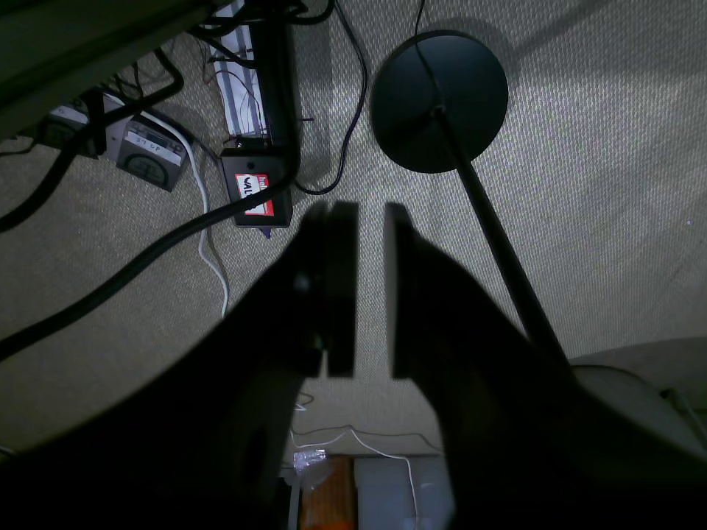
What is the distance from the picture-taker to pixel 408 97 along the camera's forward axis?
1.995 feet

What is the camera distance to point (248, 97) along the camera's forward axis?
0.58 meters

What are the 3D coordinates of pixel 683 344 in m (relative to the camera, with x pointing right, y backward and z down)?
(0.891, -1.058, 0.216)

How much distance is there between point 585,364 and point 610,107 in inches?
29.22

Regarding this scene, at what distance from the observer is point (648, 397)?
1068mm

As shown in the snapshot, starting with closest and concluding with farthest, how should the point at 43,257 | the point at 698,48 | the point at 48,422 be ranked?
the point at 698,48, the point at 43,257, the point at 48,422

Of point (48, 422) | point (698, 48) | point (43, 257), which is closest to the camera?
point (698, 48)

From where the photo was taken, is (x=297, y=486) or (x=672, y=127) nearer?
(x=672, y=127)

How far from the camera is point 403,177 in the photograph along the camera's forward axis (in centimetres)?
71.0

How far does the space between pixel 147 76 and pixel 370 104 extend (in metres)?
0.33

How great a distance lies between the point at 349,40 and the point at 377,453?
4.281 ft

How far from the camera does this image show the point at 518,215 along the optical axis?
0.78 metres

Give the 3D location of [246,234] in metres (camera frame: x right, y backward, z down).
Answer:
(-0.204, -0.778, -0.058)

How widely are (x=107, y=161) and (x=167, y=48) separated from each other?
9.10 inches

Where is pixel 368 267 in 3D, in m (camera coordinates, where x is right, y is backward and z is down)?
(0.032, -0.848, 0.006)

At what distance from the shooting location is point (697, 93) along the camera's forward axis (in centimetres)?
62.6

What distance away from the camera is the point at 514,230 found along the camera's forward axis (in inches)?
31.52

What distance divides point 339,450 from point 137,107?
3.966ft

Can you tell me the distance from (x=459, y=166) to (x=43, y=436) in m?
1.53

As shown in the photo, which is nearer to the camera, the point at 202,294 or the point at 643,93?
the point at 643,93

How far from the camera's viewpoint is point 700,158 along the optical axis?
701mm

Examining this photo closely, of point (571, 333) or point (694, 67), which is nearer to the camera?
point (694, 67)

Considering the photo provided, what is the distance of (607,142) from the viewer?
68.0 centimetres
